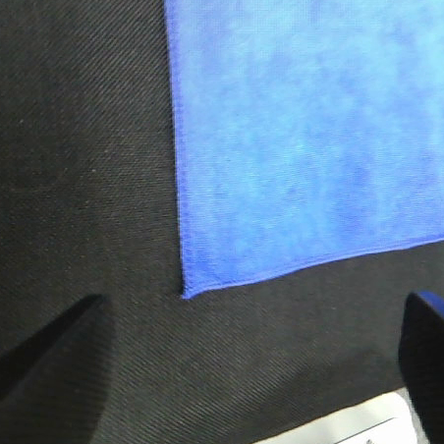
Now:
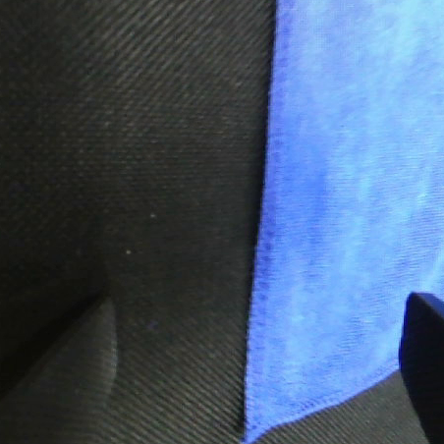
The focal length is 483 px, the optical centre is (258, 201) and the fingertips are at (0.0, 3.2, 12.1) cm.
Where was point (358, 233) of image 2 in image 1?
[250, 168]
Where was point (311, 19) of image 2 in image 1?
[191, 39]
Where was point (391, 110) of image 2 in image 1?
[259, 91]
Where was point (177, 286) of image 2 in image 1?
[127, 193]
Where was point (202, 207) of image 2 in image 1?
[137, 148]
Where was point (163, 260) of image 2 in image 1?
[116, 178]
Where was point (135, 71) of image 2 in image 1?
[88, 74]
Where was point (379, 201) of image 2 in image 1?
[263, 148]
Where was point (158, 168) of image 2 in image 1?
[107, 125]
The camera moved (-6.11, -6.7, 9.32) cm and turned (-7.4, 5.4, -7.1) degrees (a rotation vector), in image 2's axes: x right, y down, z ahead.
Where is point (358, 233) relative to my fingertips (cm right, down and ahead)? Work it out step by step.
Same point in image 1: (250, 168)
Lens distortion: small
Corrected for the turn = (250, 168) rotated by (7.4, -5.4, 7.1) degrees = (212, 101)
Parallax in x = 212 - 358 = -146 px
Pixels from centre = 212 - 258 = -46 px
Depth = (focal length · move right - pixels from centre · move ahead) / parallax = (483 · (-6.11) - (-46) · 9.32) / (-146) = (-2951.13 - (-428.72)) / (-146) = -2522.41 / (-146) = 17.3 cm
Right of the camera = (x - centre x) · depth / focal length = (358 - 258) · 17.3 / 483 = 3.6 cm
Down from the camera = (y - centre y) · depth / focal length = (233 - 201) · 17.3 / 483 = 1.1 cm
From the fingertips = (right, down, depth) - fingertips = (3.6, 1.1, 17.3) - (0.0, 3.2, 12.1) = (3.6, -2.1, 5.2) cm
Would closing now pinch that exact spot? no
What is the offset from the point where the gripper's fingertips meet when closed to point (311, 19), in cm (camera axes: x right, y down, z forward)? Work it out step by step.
Same point in image 1: (191, 39)
Lens distortion: small
Corrected for the turn = (191, 39) rotated by (7.4, -5.4, 7.1) degrees = (165, -48)
Parallax in x = 165 - 311 = -146 px
Pixels from centre = 165 - 258 = -93 px
Depth = (focal length · move right - pixels from centre · move ahead) / parallax = (483 · (-6.11) - (-93) · 9.32) / (-146) = (-2951.13 - (-866.76)) / (-146) = -2084.37 / (-146) = 14.3 cm
Right of the camera = (x - centre x) · depth / focal length = (311 - 258) · 14.3 / 483 = 1.6 cm
Down from the camera = (y - centre y) · depth / focal length = (19 - 201) · 14.3 / 483 = -5.4 cm
From the fingertips = (right, down, depth) - fingertips = (1.6, -5.4, 14.3) - (0.0, 3.2, 12.1) = (1.6, -8.6, 2.2) cm
Would closing now pinch that exact spot? no
